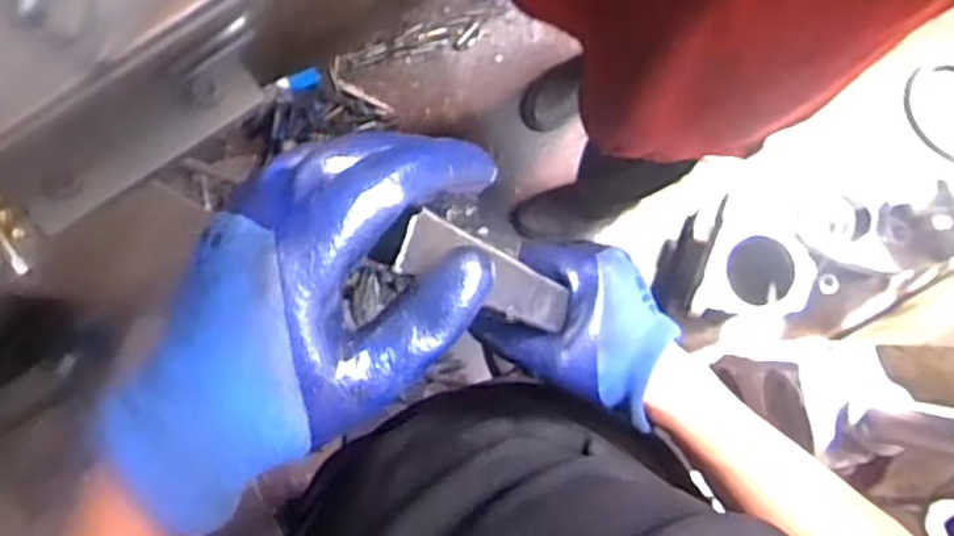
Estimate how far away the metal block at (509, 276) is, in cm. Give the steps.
Endpoints: (404, 237), (567, 308)
Physical span ~ 8.5 cm
Span in the image = sqrt((567 - 404)**2 + (308 - 237)**2) = 178 px
Focal length ~ 780 px
Distance from the camera = focal length * physical span / span in the image = 780 * 8.5 / 178 = 37.2 cm
